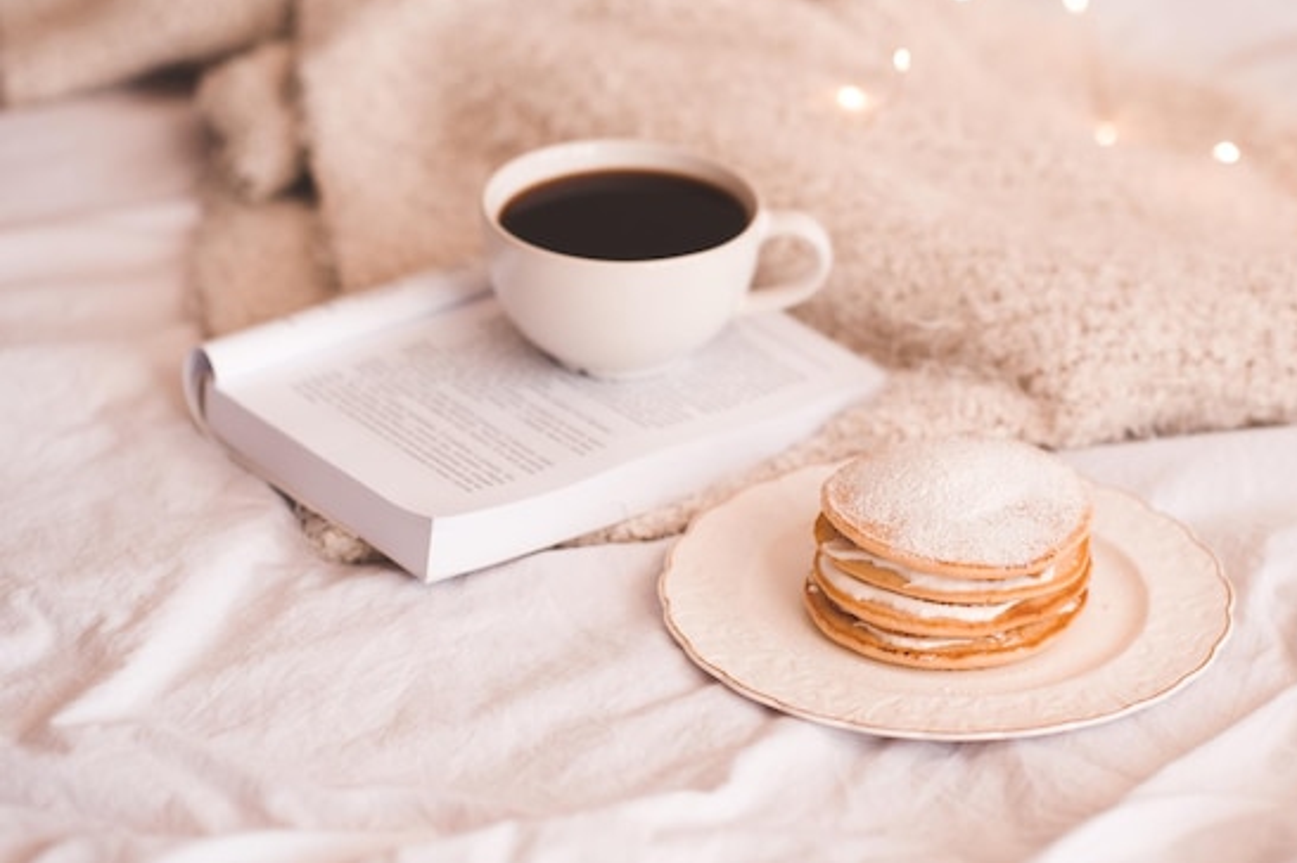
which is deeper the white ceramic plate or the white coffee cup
the white coffee cup
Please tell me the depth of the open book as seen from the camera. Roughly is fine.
935 millimetres
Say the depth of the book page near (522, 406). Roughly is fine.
945 millimetres
